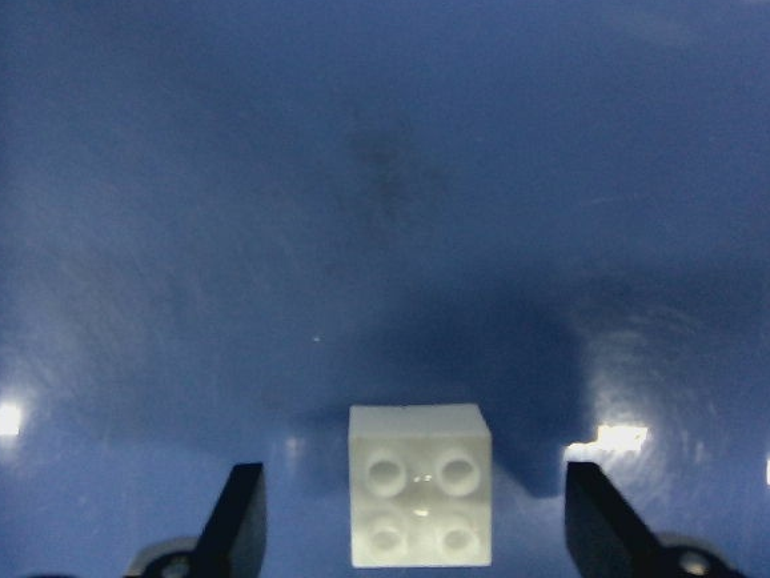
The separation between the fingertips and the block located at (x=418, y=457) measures 2.1 centimetres.
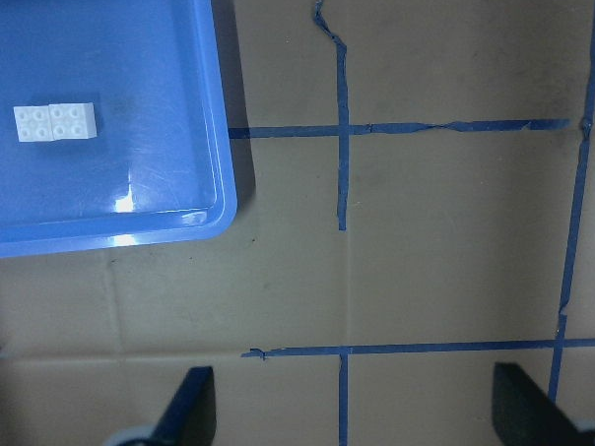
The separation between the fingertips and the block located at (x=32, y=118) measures 39.9 centimetres.
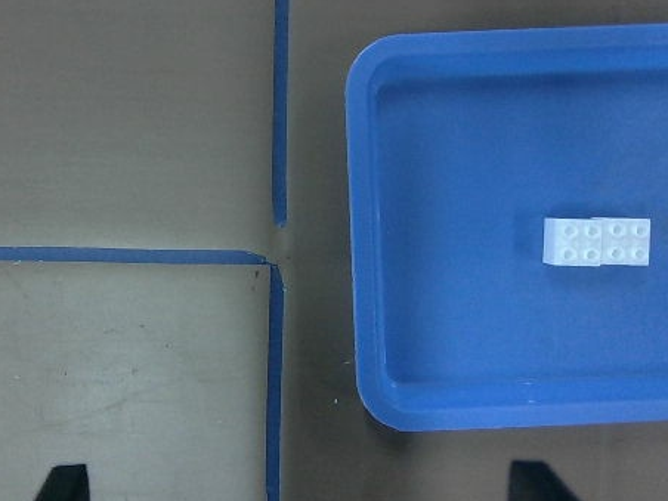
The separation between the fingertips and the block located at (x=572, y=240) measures 37.4 centimetres.
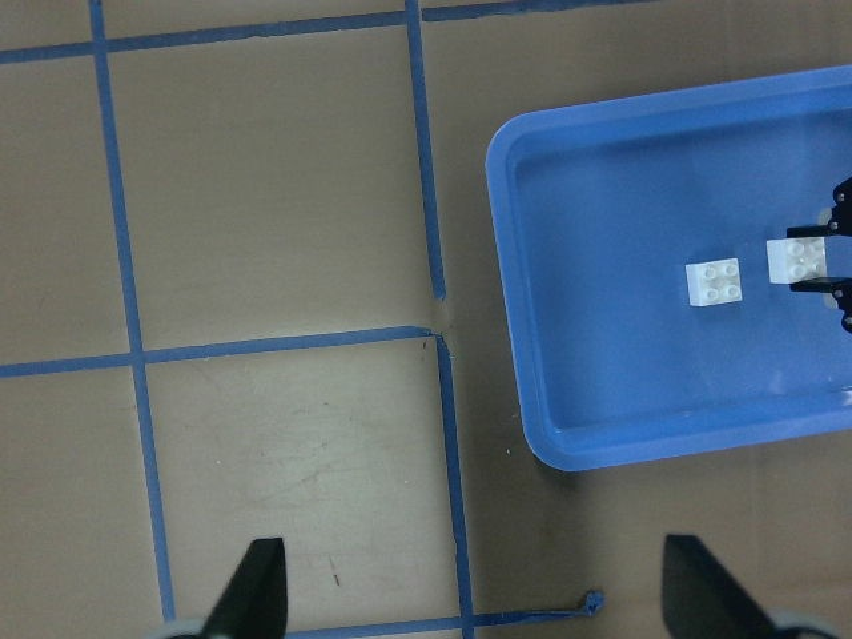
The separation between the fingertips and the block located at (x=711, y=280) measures 37.2 centimetres.
